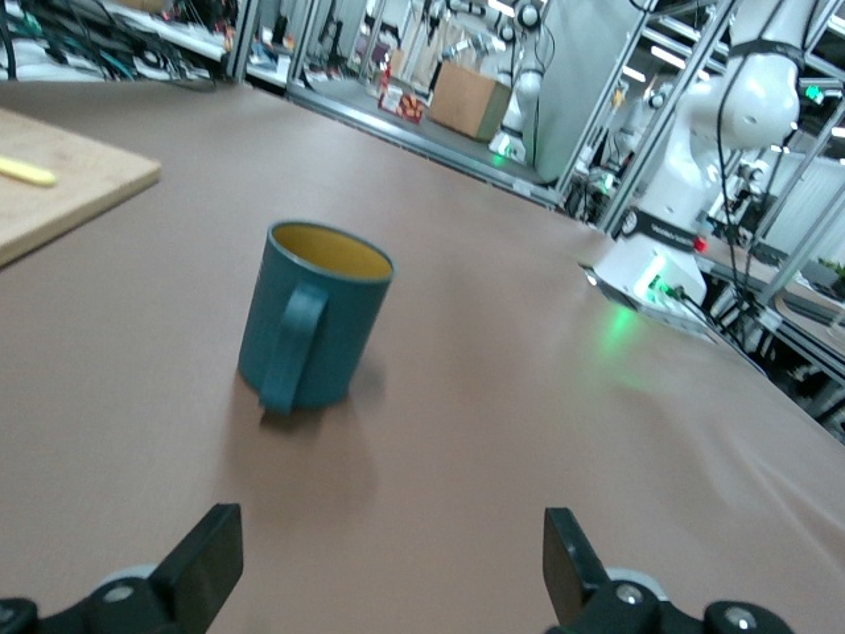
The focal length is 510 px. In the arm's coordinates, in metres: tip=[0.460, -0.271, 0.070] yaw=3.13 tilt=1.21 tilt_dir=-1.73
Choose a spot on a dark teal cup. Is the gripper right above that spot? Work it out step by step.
Dark teal cup: at (324, 280)
Where the gripper would land: below the picture
Gap right in the picture ≈ -0.051 m
Gap up in the picture ≈ 0.142 m
Picture right, in the arm's axes = (cos(yaw), sin(yaw)) = (cos(3.13), sin(3.13)) = (-1.000, 0.012)
Picture up, in the arm's axes = (-sin(yaw), cos(yaw)) = (-0.012, -1.000)
Move = gap right · picture right + gap up · picture up = -0.051 · (-1.000, 0.012) + 0.142 · (-0.012, -1.000) = (0.049, -0.143) m
Goal = tip + move = (0.460, -0.271) + (0.049, -0.143) = (0.509, -0.414) m
Distance to move = √(0.049² + (-0.143)²) = 0.151 m
Lined up (within 0.02 m)? 0.151 ≥ 0.02, so no
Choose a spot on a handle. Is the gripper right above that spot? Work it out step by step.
Handle: at (300, 317)
Where the gripper would land: below the picture
Gap right in the picture ≈ -0.056 m
Gap up in the picture ≈ 0.129 m
Picture right, in the arm's axes = (cos(yaw), sin(yaw)) = (cos(3.13), sin(3.13)) = (-1.000, 0.012)
Picture up, in the arm's axes = (-sin(yaw), cos(yaw)) = (-0.012, -1.000)
Move = gap right · picture right + gap up · picture up = -0.056 · (-1.000, 0.012) + 0.129 · (-0.012, -1.000) = (0.054, -0.130) m
Goal = tip + move = (0.460, -0.271) + (0.054, -0.130) = (0.514, -0.401) m
Distance to move = √(0.054² + (-0.130)²) = 0.141 m
Lined up (within 0.02 m)? 0.141 ≥ 0.02, so no
